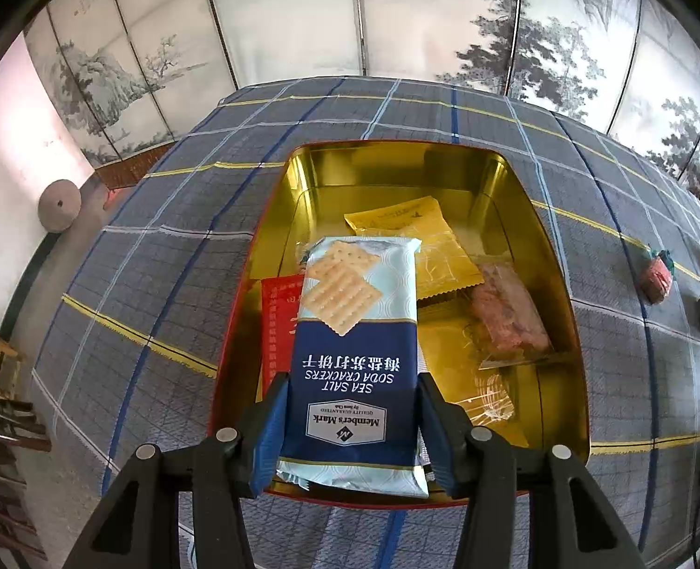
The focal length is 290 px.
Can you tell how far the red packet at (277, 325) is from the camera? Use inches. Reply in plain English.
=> Roughly 5.6 inches from the viewpoint.
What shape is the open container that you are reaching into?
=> Rectangular with rounded corners
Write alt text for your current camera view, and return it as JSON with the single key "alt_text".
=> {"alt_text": "A robot gripper at a packet of soda crackers in a gold-lined tin of snacks on a checked tablecloth"}
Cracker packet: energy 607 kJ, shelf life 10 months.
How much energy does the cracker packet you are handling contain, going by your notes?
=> The cracker packet contains 607 kJ of energy.
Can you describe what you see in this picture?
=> My gripper is around a blue packet of crackers over an open gold-lined tin of wrapped snacks, on a table covered with a checked cloth.
